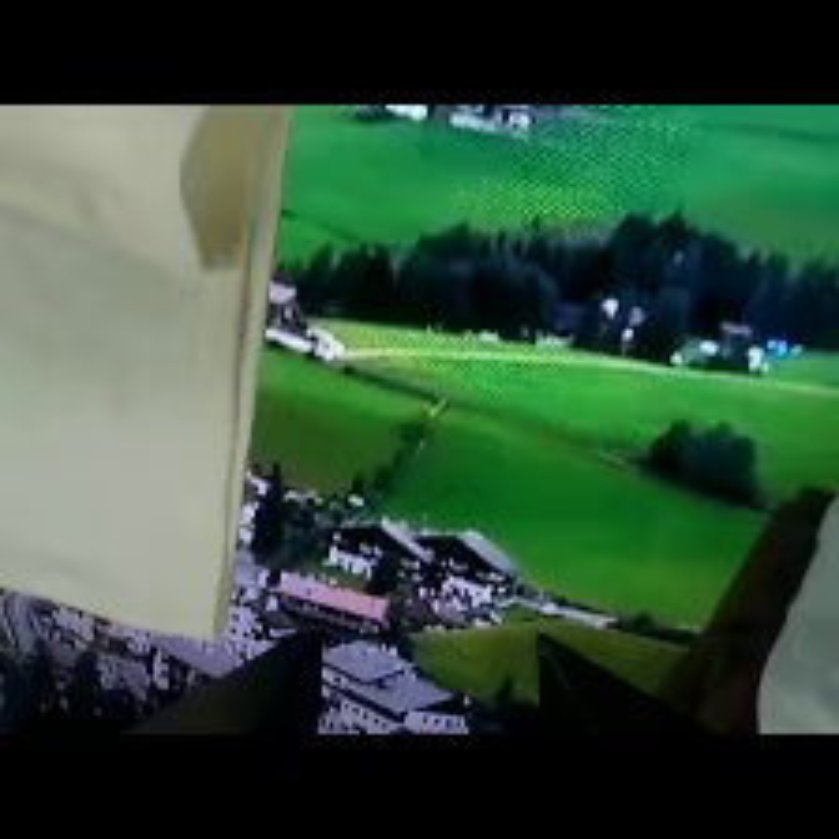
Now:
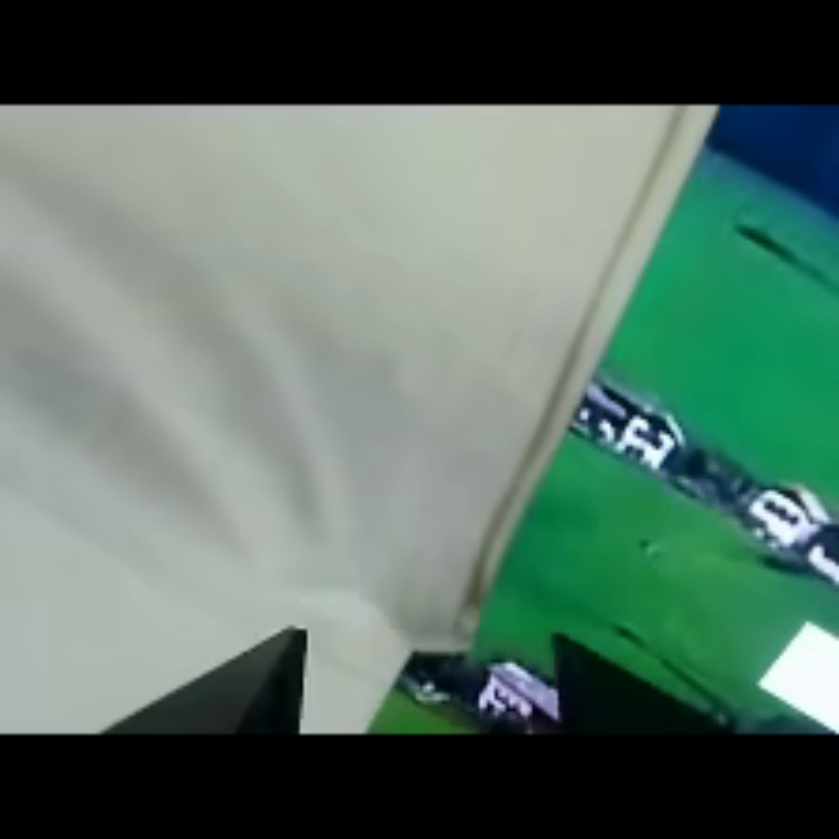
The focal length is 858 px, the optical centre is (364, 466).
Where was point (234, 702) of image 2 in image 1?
on the gripper
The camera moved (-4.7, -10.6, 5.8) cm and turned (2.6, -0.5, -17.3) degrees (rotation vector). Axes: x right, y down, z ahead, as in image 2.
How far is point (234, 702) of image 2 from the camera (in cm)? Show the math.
In image 1: it moves with the camera, so can't triangulate
Depth ≈ 12.5 cm
